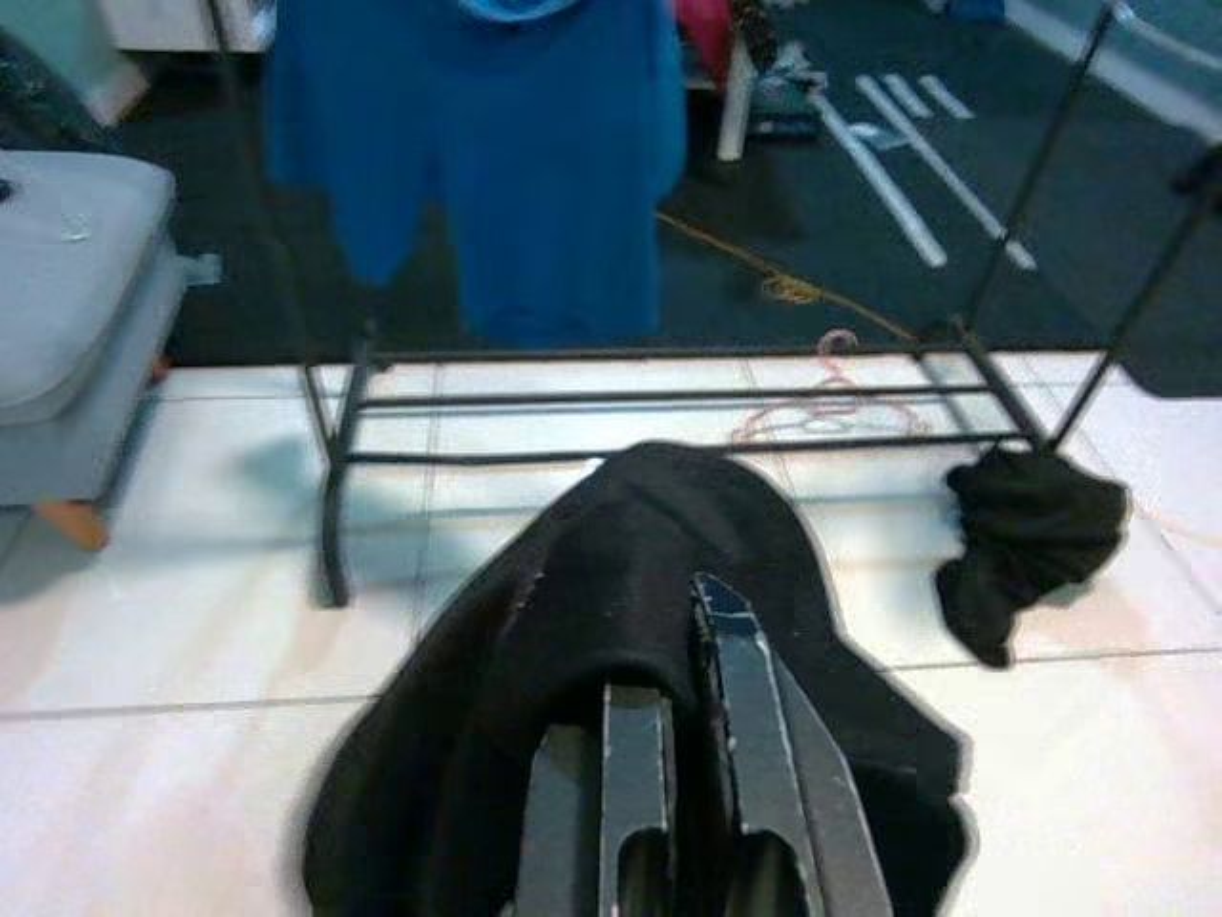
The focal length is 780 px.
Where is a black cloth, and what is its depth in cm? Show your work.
Location: (1041, 520)
Opposite edges: (942, 608), (1075, 466)
Apparent size = √((1075 - 942)² + (608 - 466)²) = 195 px
True size ≈ 25.5 cm
Distance = focal length · true size / apparent size = 780 · 25.5 / 195 = 102.0 cm
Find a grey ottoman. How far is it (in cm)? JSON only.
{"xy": [90, 276], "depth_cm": 87.7}
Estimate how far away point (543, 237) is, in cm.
69.2
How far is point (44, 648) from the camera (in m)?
0.915
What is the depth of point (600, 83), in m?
0.588
